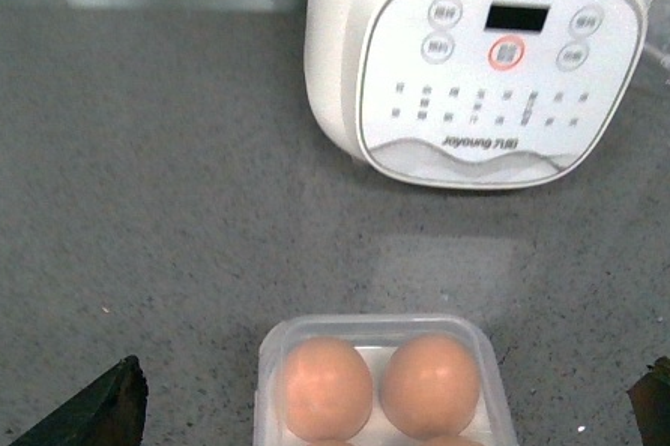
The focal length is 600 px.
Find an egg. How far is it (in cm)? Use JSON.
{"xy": [431, 379], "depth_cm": 23.9}
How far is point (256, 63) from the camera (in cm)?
50.9
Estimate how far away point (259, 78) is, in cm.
49.4
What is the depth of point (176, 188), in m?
0.39
